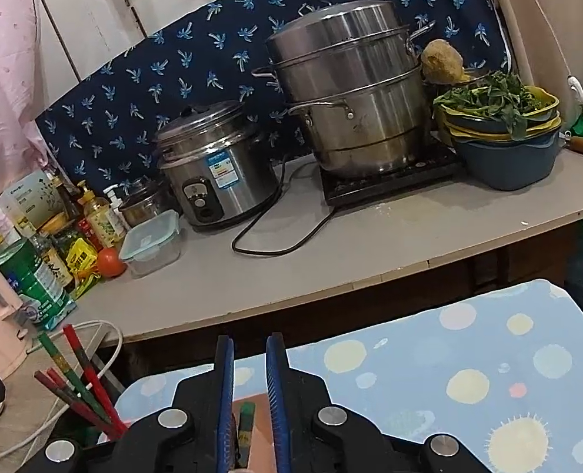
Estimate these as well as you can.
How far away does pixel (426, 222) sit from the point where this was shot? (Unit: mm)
Pixel (426, 222) sits about 568 mm away.
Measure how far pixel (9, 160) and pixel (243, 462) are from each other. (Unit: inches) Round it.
Just about 44 in.
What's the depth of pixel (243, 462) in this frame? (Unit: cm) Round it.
18 cm or so.
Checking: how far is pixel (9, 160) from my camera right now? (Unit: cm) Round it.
Roughly 85 cm.
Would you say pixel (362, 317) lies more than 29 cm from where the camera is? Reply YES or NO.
YES
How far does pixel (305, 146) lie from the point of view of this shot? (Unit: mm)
It's about 1038 mm away.
